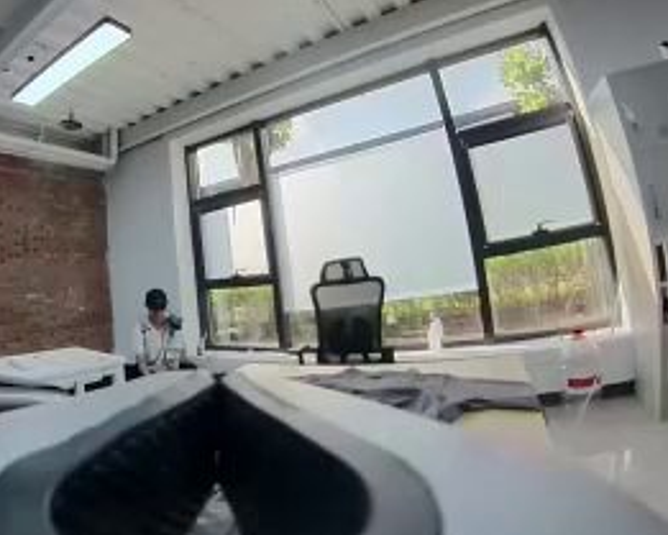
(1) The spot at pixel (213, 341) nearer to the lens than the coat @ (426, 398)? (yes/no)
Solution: No.
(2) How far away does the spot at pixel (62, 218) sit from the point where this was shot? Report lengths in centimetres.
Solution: 342 cm.
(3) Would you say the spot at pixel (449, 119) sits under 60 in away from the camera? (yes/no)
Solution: No.
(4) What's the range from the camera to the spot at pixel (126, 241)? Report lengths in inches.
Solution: 153 in.
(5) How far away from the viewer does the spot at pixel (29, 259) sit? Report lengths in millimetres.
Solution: 3046 mm.
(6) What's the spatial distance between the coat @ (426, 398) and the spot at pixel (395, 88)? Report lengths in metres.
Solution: 2.82 m.
